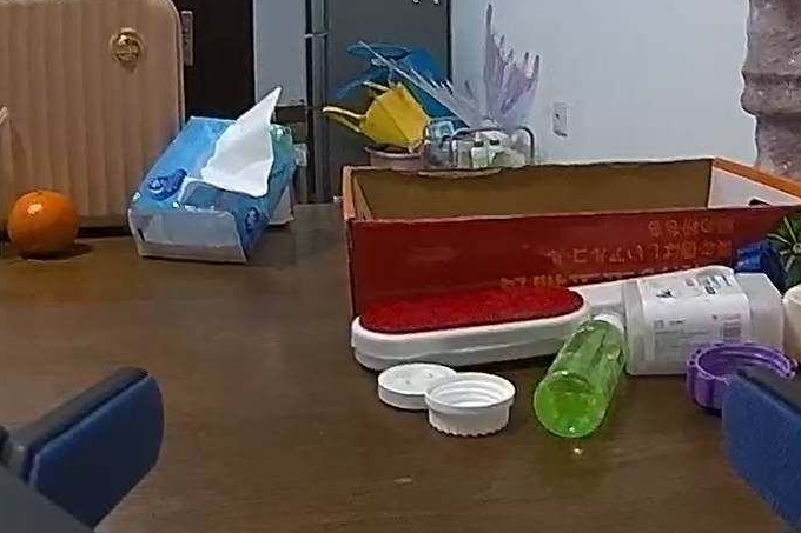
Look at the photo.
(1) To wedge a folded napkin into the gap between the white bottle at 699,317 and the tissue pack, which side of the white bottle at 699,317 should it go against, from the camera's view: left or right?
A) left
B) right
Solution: A
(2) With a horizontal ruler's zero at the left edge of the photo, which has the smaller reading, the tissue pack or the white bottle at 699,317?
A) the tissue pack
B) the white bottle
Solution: A
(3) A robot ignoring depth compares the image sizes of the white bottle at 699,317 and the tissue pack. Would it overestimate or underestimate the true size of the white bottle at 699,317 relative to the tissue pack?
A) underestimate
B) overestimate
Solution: B
